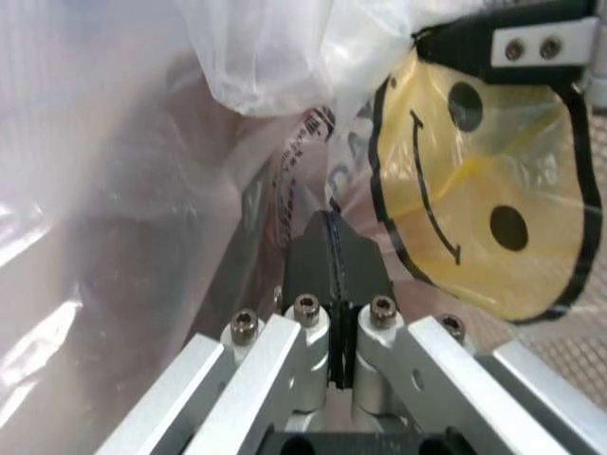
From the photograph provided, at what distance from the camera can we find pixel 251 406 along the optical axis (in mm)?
61

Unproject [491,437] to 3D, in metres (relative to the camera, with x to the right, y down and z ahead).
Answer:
(0.036, 0.029, 0.057)

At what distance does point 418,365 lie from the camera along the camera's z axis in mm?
73

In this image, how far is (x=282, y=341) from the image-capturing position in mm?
74

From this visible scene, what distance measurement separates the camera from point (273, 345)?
7.4 cm

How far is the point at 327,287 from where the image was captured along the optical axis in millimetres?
101

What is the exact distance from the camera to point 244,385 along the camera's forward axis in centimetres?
6.5

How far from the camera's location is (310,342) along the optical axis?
0.085m

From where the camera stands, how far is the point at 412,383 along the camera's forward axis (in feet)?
0.250

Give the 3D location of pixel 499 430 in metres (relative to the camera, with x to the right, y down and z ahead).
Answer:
(0.037, 0.028, 0.056)

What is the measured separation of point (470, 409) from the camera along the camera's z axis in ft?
0.197
